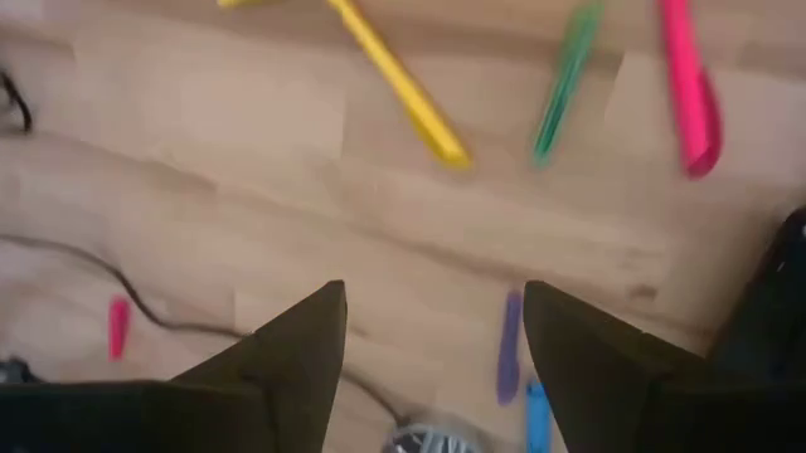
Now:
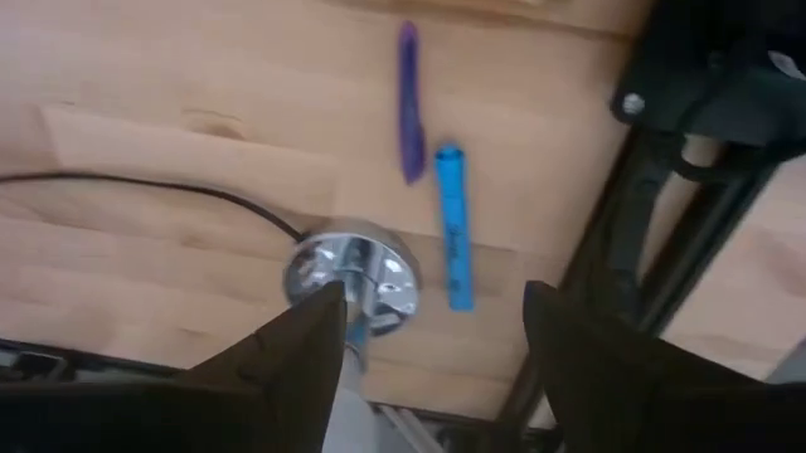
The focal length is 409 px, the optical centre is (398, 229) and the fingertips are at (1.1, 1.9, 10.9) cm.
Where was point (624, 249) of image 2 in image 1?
out of view
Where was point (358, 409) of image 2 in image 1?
out of view
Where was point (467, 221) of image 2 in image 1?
[549, 446]
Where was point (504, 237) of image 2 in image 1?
out of view
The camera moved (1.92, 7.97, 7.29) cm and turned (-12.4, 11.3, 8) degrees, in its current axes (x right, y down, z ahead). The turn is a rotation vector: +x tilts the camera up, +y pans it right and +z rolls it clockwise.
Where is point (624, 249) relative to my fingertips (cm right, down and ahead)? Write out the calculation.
Same point in image 1: out of view, so can't triangulate
Estimated depth: about 22.6 cm
Right of the camera = (x - centre x) * depth / focal length = (624 - 398) * 22.6 / 409 = 12.5 cm
Down from the camera = (y - centre y) * depth / focal length = (249 - 229) * 22.6 / 409 = 1.1 cm
From the fingertips = (right, down, depth) - fingertips = (12.5, 1.1, 22.6) - (1.1, 1.9, 10.9) = (11.4, -0.8, 11.7) cm
Between the fingers? no
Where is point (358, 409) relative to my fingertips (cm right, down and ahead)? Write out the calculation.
Same point in image 1: out of view, so can't triangulate
Estimated depth: about 19.2 cm
Right of the camera = (x - centre x) * depth / focal length = (358 - 398) * 19.2 / 409 = -1.9 cm
Down from the camera = (y - centre y) * depth / focal length = (409 - 229) * 19.2 / 409 = 8.4 cm
From the fingertips = (right, down, depth) - fingertips = (-1.9, 8.4, 19.2) - (1.1, 1.9, 10.9) = (-3.0, 6.5, 8.3) cm
Between the fingers? no
